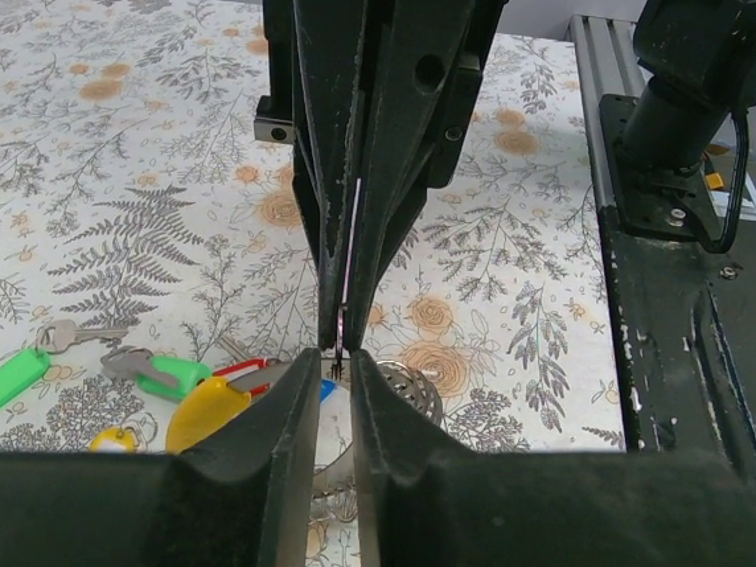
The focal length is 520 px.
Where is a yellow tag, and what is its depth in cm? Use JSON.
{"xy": [114, 439], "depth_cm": 26.5}
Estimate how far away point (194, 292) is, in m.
0.338
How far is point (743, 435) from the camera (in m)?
0.278
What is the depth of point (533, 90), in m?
0.520
